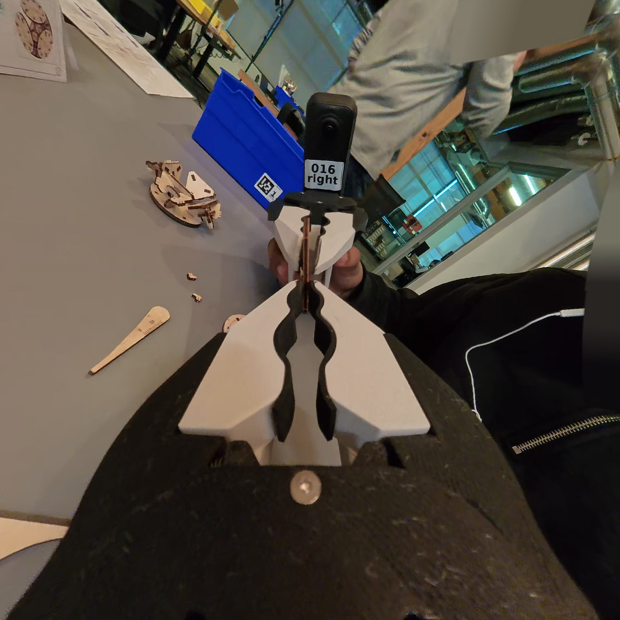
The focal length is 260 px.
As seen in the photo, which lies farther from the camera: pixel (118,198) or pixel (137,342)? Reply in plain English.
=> Pixel (118,198) sits farther back.
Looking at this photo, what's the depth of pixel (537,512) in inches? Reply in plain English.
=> Its depth is about 8.4 inches.
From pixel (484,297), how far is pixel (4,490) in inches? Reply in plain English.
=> The distance is about 17.2 inches.
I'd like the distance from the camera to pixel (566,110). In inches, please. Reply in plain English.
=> Looks like 96.2 inches.
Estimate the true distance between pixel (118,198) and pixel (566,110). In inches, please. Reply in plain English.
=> approx 151.2 inches
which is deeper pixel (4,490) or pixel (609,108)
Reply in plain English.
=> I think pixel (609,108).
